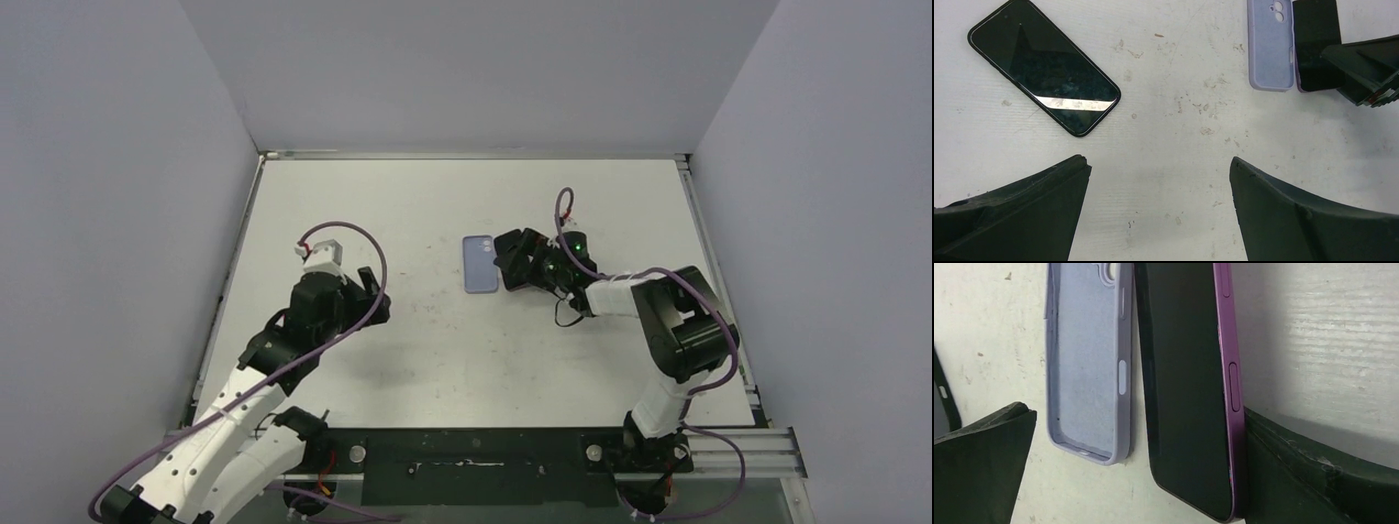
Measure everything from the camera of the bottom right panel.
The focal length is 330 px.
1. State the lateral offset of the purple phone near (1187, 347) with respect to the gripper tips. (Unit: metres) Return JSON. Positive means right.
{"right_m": 0.025}
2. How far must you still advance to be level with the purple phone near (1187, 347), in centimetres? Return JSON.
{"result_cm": 1.1}
